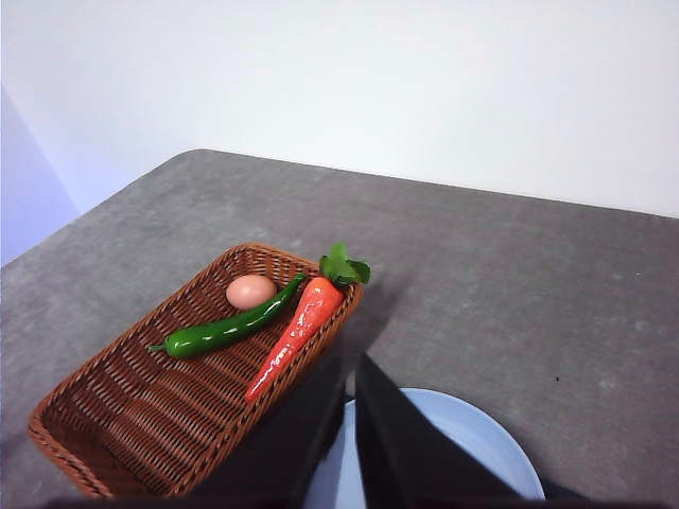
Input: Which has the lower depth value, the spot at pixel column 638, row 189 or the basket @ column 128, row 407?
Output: basket @ column 128, row 407
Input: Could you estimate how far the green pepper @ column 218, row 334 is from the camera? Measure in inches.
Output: 19.7
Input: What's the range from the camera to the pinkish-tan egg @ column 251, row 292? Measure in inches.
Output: 20.9
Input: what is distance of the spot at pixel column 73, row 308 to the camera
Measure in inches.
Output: 25.4
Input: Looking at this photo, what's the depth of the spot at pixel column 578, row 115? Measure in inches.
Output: 23.0
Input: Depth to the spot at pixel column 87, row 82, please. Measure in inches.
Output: 40.7
